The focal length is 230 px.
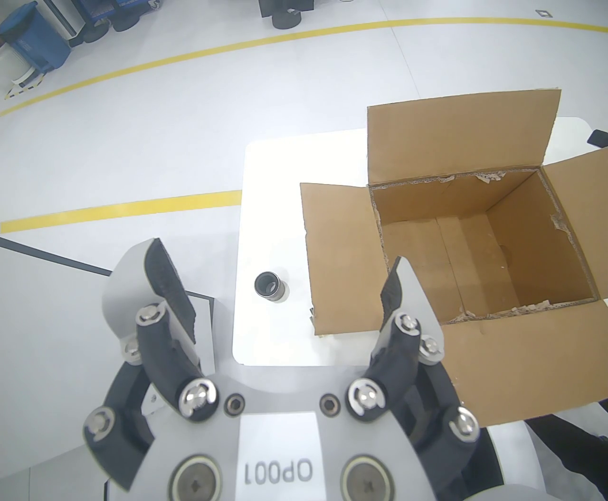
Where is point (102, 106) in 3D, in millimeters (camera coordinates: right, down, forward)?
(-1541, -1163, 1768)

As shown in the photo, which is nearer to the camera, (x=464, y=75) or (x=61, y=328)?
(x=61, y=328)

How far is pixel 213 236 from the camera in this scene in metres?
1.255

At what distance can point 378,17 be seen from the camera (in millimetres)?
1750

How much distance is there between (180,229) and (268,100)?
1.081 meters

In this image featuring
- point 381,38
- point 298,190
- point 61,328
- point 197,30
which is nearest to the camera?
point 61,328

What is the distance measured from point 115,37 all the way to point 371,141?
11.425ft

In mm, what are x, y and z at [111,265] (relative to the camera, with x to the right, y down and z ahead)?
(-1009, 108, 1258)

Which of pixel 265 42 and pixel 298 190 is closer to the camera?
pixel 298 190

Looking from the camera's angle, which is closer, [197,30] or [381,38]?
[381,38]

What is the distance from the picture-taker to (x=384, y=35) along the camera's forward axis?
166.2cm

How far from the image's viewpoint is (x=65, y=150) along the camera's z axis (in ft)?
5.378

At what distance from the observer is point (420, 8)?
68.43 inches

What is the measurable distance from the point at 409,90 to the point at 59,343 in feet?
6.636

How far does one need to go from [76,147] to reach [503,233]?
2.503m

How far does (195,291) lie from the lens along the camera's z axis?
1165 millimetres

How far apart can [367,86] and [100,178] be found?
1.930 metres

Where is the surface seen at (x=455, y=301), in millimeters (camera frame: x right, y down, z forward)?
(338, 111, 448)

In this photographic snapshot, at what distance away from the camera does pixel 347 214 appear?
0.352 m

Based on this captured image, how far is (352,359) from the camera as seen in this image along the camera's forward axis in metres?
0.444

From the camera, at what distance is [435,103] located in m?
0.316

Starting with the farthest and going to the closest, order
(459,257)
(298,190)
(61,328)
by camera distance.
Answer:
(298,190)
(459,257)
(61,328)

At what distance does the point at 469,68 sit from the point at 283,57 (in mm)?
1344
